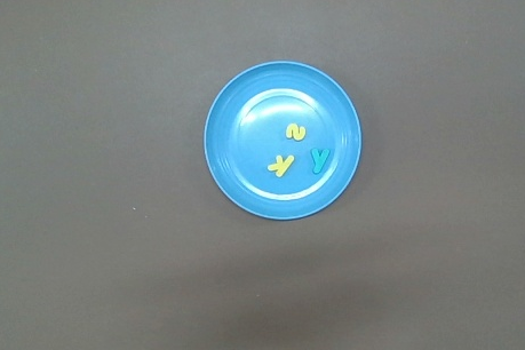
- please estimate depth for the blue plate at x=283, y=126
Report lengths in metres. Just the number.
= 0.572
- Can the hand, opened 0.26 m, get around the blue plate at x=283, y=126? Answer yes or no.
= yes
